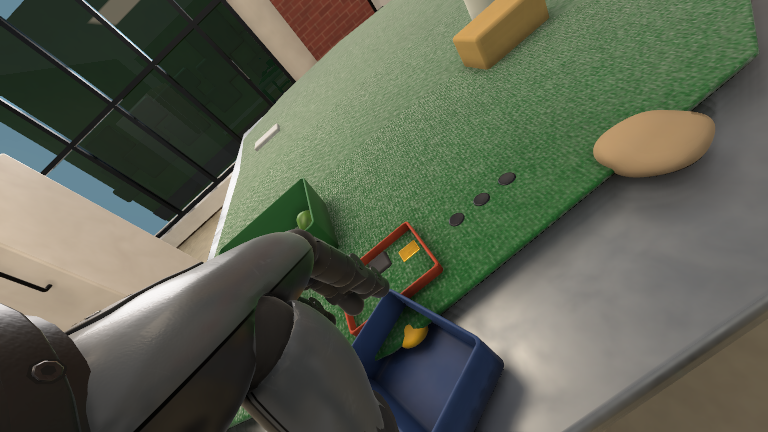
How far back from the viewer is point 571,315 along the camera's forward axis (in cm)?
39.3

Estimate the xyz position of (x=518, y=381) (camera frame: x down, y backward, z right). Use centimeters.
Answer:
(21.3, -38.3, 17.3)

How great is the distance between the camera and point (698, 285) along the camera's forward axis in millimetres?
339

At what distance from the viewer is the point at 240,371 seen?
64 millimetres

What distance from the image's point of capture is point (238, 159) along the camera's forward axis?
2.463m

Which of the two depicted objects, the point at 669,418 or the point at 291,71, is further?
the point at 291,71

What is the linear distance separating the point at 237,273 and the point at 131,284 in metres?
3.241

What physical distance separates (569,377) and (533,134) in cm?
43.2

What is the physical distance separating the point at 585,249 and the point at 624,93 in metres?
0.305

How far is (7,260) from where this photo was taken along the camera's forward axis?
2.009 meters

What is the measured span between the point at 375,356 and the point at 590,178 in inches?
17.43

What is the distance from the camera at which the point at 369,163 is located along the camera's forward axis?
36.78 inches

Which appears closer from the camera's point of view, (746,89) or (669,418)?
(746,89)

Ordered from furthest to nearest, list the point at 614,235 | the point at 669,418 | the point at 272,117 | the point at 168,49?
the point at 168,49 > the point at 272,117 > the point at 669,418 > the point at 614,235

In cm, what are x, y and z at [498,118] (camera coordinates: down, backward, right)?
(-22.5, -68.8, 26.5)

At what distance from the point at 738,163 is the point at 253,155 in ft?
7.104

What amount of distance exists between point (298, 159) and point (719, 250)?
1.343 m

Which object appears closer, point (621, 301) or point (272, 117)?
point (621, 301)

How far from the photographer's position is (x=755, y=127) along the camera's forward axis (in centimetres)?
40.2

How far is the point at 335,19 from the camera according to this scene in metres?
4.077

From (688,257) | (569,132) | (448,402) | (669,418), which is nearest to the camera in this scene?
(448,402)

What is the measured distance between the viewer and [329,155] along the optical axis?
3.884 ft

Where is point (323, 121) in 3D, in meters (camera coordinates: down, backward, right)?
(-0.488, -1.536, -0.312)
